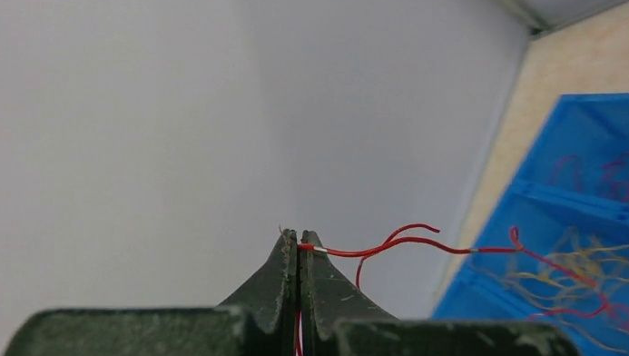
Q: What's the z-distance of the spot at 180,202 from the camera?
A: The camera is 627 mm from the spot at 180,202.
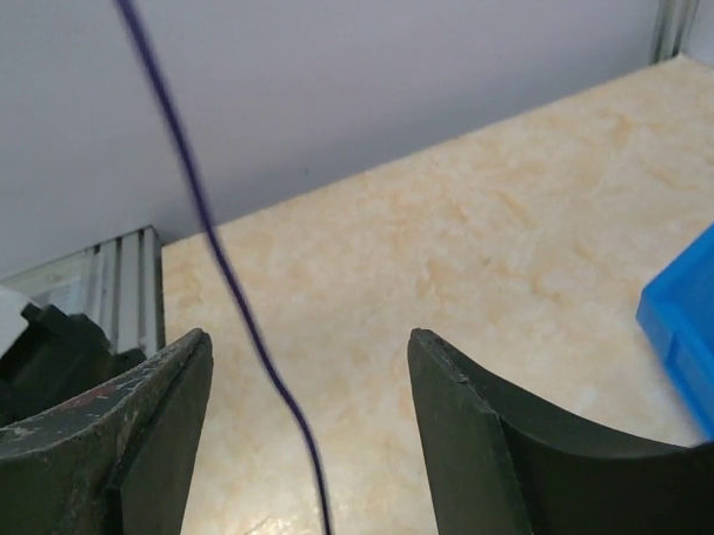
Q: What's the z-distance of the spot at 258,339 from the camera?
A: The camera is 461 mm from the spot at 258,339.
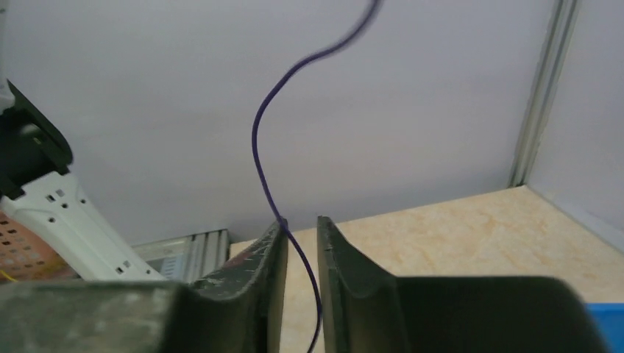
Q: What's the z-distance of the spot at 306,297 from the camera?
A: The camera is 556 mm from the spot at 306,297.
